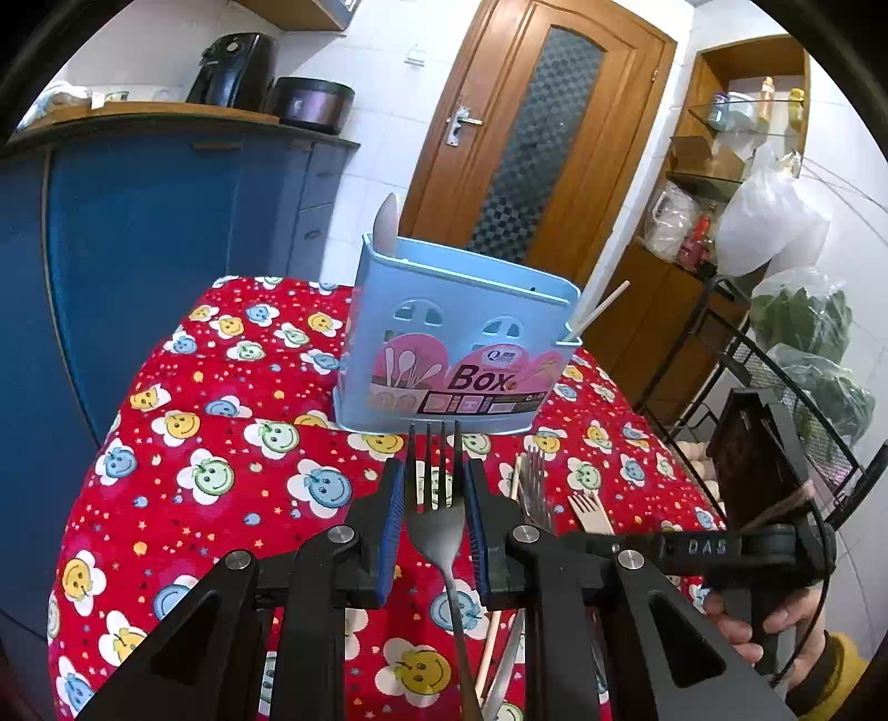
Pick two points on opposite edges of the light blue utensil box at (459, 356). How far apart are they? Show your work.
Actual span: about 13.8 cm
Endpoints: (447, 423), (478, 255)
Span in pixels = sqrt((478 - 447)^2 + (423 - 255)^2) = 171 px
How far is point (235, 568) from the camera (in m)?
0.06
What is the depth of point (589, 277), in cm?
140.7
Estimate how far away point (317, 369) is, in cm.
30.5
